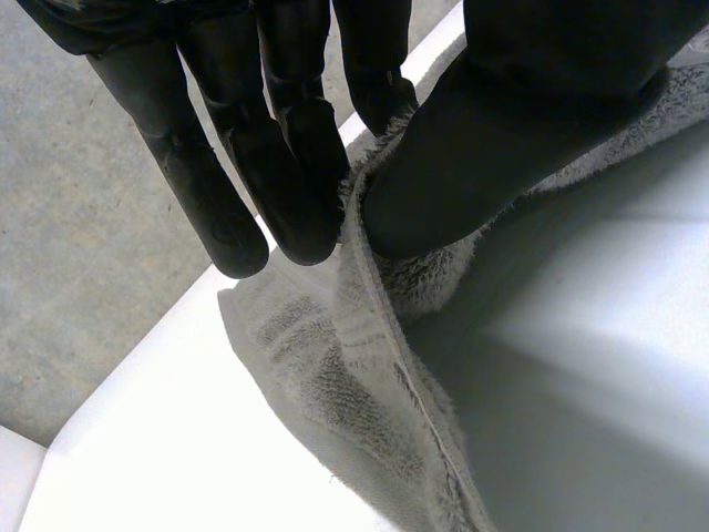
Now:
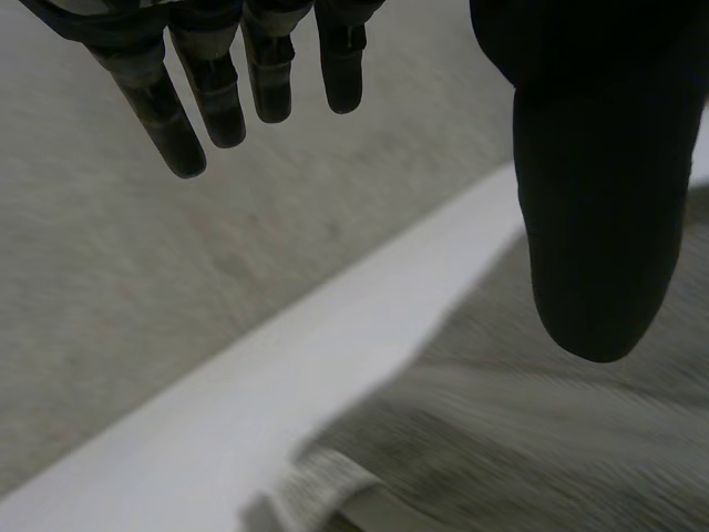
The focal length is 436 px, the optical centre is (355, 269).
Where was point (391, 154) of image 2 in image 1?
out of view
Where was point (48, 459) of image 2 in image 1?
[177, 290]
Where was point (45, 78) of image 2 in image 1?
out of view
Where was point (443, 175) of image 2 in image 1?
out of view
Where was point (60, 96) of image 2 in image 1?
out of view
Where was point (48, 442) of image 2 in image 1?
[173, 277]
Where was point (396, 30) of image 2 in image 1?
out of view
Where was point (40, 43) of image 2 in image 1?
out of view
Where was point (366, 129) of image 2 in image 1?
out of view
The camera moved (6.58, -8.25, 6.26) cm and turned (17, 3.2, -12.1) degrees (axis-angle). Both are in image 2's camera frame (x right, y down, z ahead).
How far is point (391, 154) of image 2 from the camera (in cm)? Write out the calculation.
In image 1: out of view, so can't triangulate
Depth ≈ 80.5 cm
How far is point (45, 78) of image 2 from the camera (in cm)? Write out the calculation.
In image 1: out of view, so can't triangulate
Depth ≈ 54.9 cm
